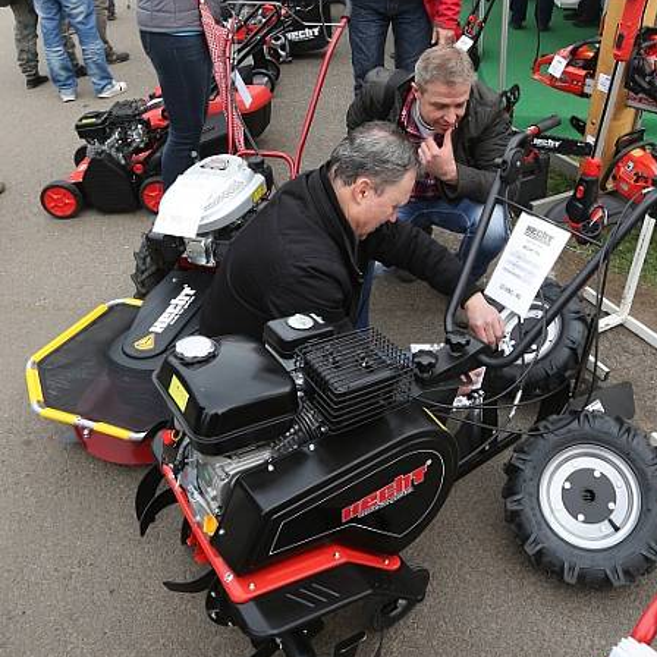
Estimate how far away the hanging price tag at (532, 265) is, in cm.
197.5
